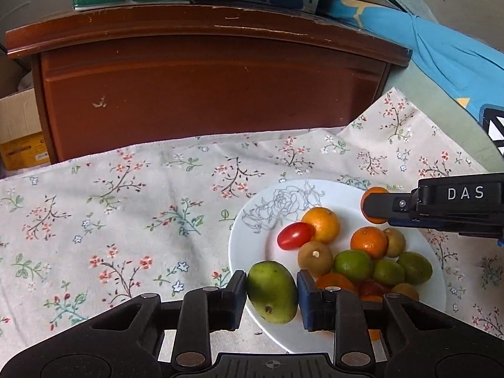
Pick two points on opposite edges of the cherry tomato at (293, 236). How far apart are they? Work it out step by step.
Physical span ~ 3.0 cm
Endpoints: (279, 246), (310, 225)
Span in pixels = sqrt((310 - 279)**2 + (246 - 225)**2) = 37 px
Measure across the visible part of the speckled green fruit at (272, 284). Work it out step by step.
Physical span ~ 3.2 cm
Endpoints: (272, 261), (272, 323)
Span in pixels = 323 - 261 = 62 px
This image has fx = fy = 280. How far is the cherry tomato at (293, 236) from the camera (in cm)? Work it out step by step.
Depth = focal length * physical span / span in pixels = 280 * 3.0 / 37 = 22.7 cm
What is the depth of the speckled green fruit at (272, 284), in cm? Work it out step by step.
Depth = focal length * physical span / span in pixels = 280 * 3.2 / 62 = 14.5 cm
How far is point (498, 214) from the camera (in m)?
0.102
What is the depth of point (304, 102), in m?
0.340
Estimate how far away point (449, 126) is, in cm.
30.3
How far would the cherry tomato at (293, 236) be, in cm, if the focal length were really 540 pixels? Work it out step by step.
Depth = focal length * physical span / span in pixels = 540 * 3.0 / 37 = 43.8 cm
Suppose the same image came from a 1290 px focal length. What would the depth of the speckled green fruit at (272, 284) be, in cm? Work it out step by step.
Depth = focal length * physical span / span in pixels = 1290 * 3.2 / 62 = 66.6 cm
